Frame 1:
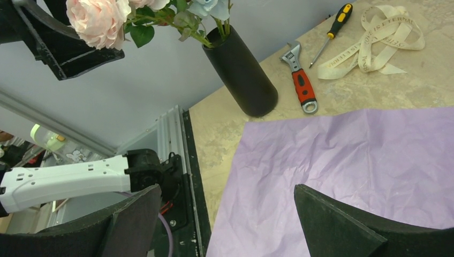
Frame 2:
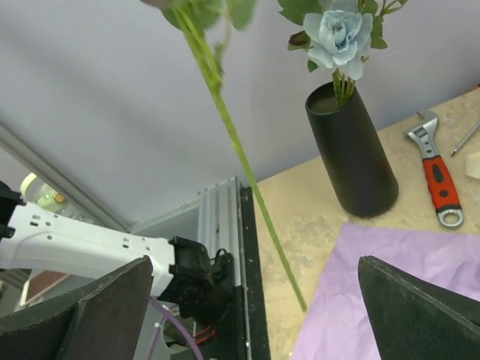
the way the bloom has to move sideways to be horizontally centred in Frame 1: right.
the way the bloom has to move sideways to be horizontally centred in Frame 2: left.
